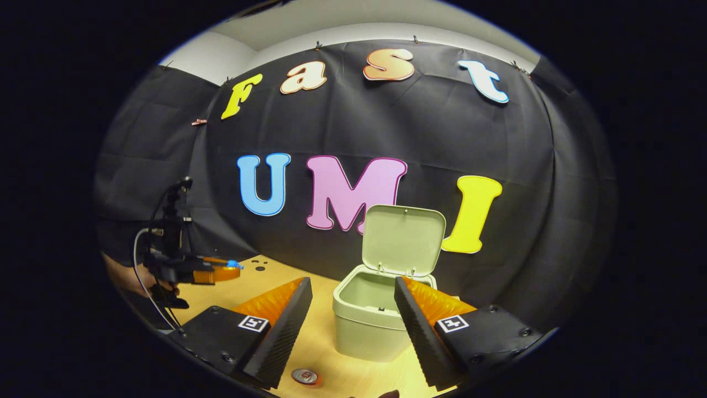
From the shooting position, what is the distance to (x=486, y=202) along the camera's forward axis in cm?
44.4

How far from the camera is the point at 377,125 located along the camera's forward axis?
51.7 cm

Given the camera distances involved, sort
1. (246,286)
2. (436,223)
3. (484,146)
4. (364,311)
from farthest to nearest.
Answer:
(246,286) → (484,146) → (436,223) → (364,311)

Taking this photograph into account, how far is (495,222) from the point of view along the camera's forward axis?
0.446 metres

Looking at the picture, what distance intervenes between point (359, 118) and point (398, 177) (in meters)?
0.263

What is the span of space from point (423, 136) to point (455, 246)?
419 millimetres

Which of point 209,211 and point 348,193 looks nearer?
point 348,193

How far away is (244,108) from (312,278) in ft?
3.271

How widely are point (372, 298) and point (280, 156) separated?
65.1cm

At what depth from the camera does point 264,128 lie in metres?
0.630

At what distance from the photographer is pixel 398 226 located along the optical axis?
0.393 m

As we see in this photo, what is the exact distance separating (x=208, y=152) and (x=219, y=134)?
0.636 ft

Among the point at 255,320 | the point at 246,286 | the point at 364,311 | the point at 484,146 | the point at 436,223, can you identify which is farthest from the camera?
the point at 246,286

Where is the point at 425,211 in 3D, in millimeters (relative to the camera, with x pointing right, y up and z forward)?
(154, -14, 364)

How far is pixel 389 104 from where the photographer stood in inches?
19.26

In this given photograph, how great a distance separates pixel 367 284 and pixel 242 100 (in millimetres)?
1030

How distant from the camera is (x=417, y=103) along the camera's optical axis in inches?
18.07

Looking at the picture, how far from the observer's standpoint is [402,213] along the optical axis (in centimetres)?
38.5

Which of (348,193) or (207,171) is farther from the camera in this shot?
(207,171)

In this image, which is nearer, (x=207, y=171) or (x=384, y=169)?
(x=384, y=169)

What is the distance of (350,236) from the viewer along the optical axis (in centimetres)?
62.6

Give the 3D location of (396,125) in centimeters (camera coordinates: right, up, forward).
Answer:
(13.3, 29.2, 49.9)

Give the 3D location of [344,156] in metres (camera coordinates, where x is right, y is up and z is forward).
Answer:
(-0.032, 0.189, 0.569)
